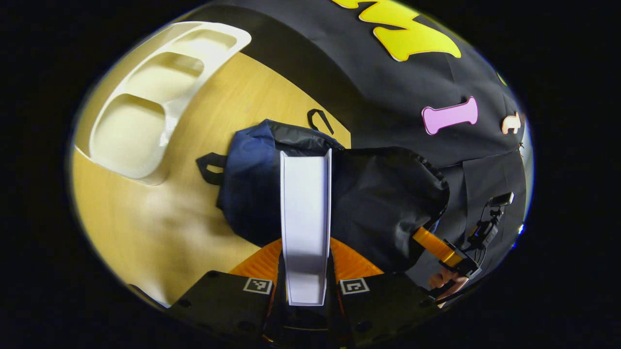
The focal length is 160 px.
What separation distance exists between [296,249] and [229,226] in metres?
0.199

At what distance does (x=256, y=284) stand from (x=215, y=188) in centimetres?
23.1

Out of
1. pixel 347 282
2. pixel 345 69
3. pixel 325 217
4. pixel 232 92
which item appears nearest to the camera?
pixel 347 282

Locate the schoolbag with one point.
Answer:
(368,203)

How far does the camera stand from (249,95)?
1.001 ft

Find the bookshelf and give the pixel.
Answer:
(145, 121)

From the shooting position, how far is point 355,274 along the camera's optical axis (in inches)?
3.09

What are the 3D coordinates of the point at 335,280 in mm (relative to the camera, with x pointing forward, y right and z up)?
(74, 17, -73)

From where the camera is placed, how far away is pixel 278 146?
0.323m

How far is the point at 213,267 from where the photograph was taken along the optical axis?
20.1 centimetres

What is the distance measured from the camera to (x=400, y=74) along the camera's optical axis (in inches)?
11.83

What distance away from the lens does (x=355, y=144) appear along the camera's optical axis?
62.6 cm

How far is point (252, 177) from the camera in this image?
27.7 cm

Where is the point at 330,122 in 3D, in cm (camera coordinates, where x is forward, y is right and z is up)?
(53.4, 7.7, 21.9)

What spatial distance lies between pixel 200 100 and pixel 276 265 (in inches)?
13.15

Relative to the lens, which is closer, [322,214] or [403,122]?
[322,214]

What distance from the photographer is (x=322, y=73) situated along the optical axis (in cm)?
37.5

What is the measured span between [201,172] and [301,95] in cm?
40.3

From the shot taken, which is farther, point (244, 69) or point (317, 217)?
point (244, 69)
